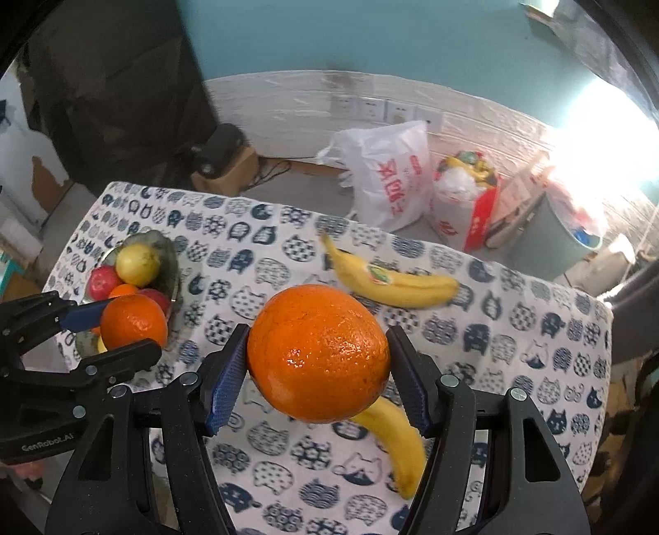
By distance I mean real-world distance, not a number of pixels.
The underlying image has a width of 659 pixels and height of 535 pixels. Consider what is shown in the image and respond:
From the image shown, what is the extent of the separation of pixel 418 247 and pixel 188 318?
12.01 inches

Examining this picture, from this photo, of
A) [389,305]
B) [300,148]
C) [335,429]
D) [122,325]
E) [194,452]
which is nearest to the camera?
[194,452]

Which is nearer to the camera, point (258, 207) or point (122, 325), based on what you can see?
point (122, 325)

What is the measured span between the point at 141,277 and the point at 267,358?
1.059 feet

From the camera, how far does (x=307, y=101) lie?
694 millimetres

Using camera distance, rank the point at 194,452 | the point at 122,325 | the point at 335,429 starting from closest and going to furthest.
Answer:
the point at 194,452 < the point at 122,325 < the point at 335,429

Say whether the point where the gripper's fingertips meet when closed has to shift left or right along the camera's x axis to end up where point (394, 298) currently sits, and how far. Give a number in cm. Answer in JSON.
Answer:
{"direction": "right", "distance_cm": 7.9}

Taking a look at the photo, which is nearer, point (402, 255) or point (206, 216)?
point (402, 255)

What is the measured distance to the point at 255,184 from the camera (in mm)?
958

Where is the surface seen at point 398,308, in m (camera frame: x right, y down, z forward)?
(0.092, 0.049, 0.282)

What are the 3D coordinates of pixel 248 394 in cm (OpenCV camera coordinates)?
(-7.6, 13.8, 24.1)

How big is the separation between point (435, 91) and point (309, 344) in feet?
2.391

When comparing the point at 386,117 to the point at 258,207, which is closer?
the point at 258,207

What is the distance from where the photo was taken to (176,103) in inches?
25.69

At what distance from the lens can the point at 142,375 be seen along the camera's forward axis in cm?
26.3

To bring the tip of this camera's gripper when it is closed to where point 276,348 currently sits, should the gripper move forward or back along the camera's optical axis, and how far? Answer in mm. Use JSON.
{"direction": "back", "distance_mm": 38}

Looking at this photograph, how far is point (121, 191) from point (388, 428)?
0.710 m

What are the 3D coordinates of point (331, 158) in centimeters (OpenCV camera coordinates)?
(3.6, -31.1, 68.6)

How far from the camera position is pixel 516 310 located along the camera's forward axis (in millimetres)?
241

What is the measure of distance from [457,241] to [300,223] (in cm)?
50.2

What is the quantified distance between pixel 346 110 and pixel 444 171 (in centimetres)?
36.2

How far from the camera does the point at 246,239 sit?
0.336m

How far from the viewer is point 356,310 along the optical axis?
103mm

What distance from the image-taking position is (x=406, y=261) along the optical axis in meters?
0.291

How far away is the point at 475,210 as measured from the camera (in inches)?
20.33

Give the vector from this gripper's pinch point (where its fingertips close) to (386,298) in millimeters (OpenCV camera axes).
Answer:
(70, -3, 132)

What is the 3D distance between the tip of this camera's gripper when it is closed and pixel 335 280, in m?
0.175
